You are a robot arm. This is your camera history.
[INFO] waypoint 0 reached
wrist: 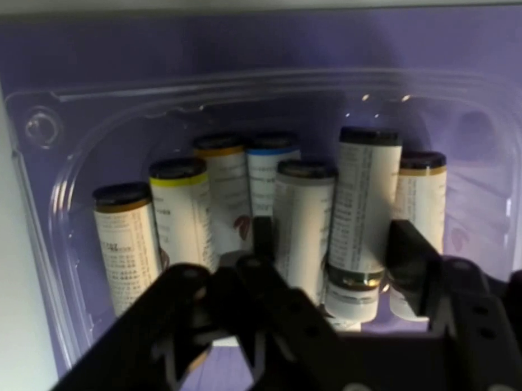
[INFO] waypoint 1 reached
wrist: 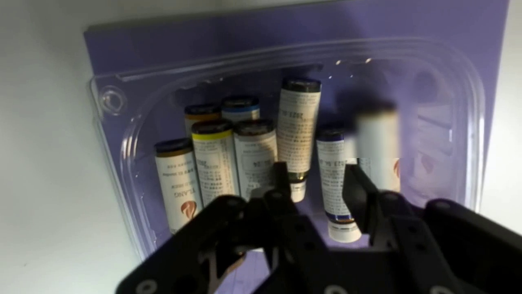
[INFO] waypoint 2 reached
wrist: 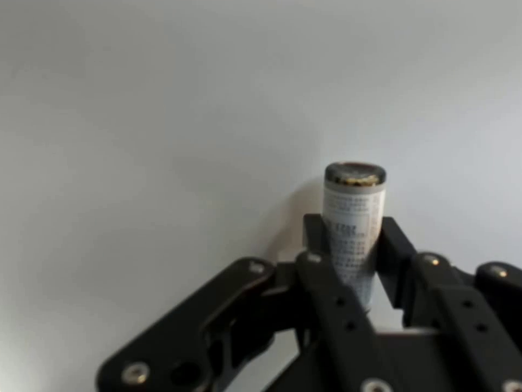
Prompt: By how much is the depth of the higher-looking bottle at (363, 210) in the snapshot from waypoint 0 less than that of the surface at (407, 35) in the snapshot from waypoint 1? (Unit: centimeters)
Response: 2.4 cm

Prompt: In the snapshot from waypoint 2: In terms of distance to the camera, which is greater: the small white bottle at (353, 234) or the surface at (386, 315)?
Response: The surface at (386, 315)

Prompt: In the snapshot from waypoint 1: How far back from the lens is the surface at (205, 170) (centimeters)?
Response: About 18.1 cm

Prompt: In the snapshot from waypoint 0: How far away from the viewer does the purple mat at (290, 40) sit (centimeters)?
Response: About 18.5 cm

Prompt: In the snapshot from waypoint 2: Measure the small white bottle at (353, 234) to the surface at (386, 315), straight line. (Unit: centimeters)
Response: About 7.2 cm

